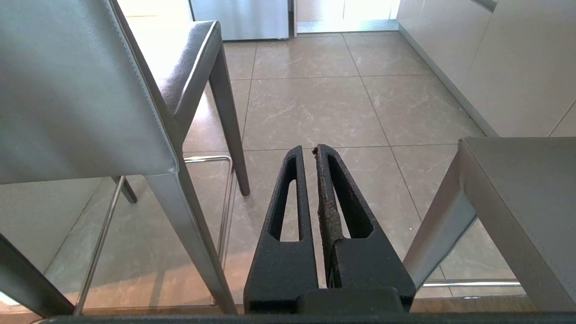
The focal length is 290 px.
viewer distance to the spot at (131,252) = 32.6 inches
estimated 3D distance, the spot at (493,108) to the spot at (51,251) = 59.3 inches
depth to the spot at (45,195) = 31.5 inches
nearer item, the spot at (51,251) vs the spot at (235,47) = the spot at (51,251)
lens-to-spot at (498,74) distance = 39.4 inches
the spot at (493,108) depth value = 40.7 inches
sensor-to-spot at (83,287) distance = 28.4 inches
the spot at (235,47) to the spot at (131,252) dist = 56.9 inches
